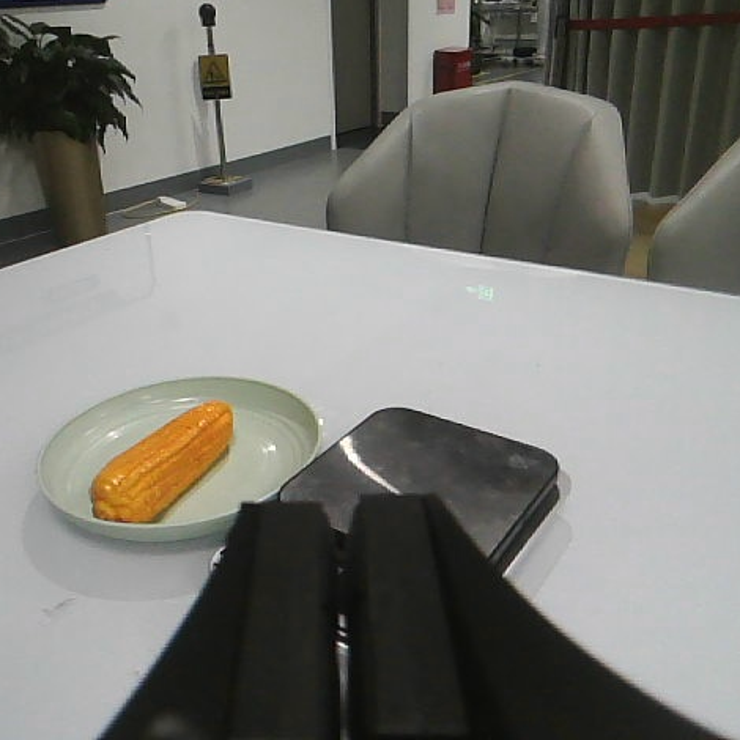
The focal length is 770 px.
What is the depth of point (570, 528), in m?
0.484
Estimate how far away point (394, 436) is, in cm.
52.3
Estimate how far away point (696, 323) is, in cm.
76.0
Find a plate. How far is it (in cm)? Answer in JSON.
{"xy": [276, 432], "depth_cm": 59.2}
